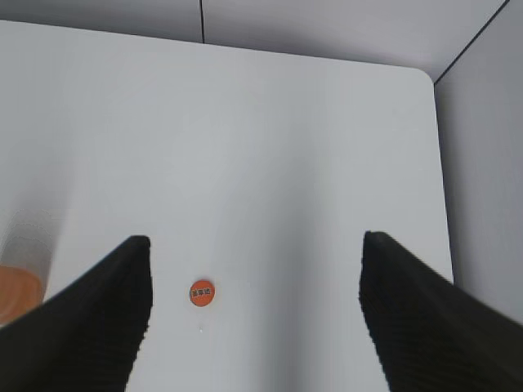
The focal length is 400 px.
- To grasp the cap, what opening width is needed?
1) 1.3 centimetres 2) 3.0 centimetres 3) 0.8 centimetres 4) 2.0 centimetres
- 2)
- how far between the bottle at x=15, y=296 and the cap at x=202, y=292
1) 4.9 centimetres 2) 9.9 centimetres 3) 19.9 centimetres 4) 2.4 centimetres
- 3)
